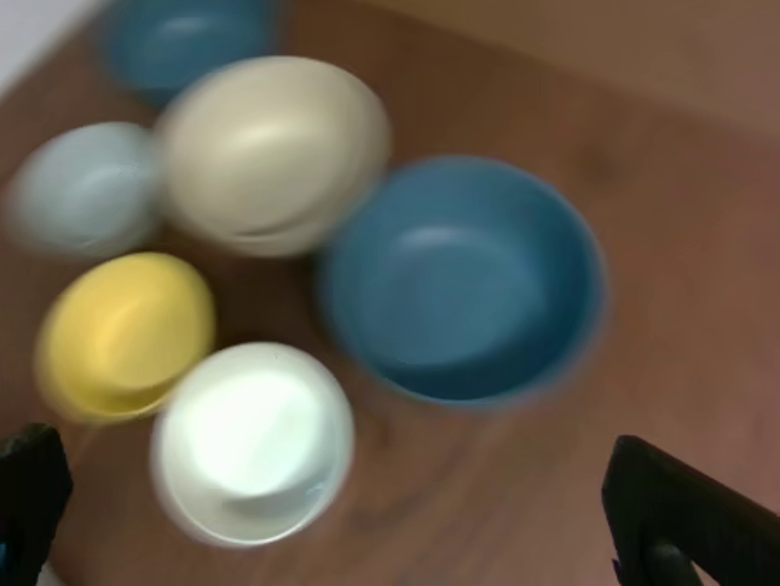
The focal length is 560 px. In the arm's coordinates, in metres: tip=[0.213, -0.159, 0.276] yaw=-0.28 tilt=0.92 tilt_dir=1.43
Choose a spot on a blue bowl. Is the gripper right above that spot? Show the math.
Blue bowl: at (461, 290)
Spot straight below the gripper: (411, 541)
Gap right in the image ≈ 0.047 m
Gap up in the image ≈ 0.165 m
Image right, in the arm's axes = (cos(yaw), sin(yaw)) = (cos(-0.28), sin(-0.28)) = (0.961, -0.276)
Image up, in the arm's axes = (-sin(yaw), cos(yaw)) = (0.276, 0.961)
Move = gap right · image right + gap up · image up = 0.047 · (0.961, -0.276) + 0.165 · (0.276, 0.961) = (0.091, 0.146) m
Goal = tip + move = (0.213, -0.159) + (0.091, 0.146) = (0.304, -0.013) m
Distance to move = √(0.091² + 0.146²) = 0.172 m
Lined up (within 0.02 m)? 0.172 ≥ 0.02, so no
